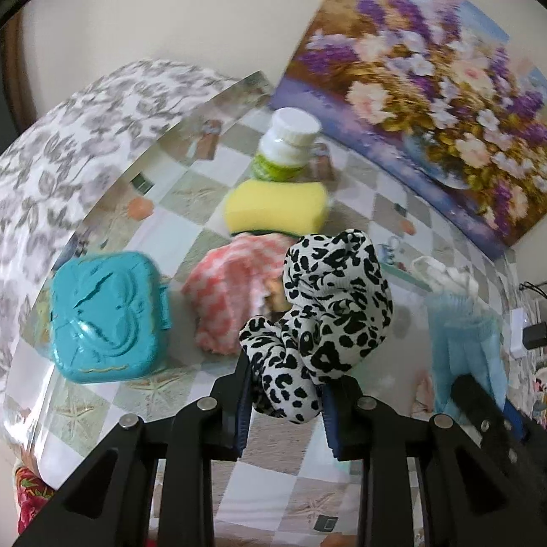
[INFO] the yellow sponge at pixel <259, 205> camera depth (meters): 0.234
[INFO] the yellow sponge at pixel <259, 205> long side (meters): 0.097
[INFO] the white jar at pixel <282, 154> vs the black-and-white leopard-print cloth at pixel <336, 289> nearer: black-and-white leopard-print cloth
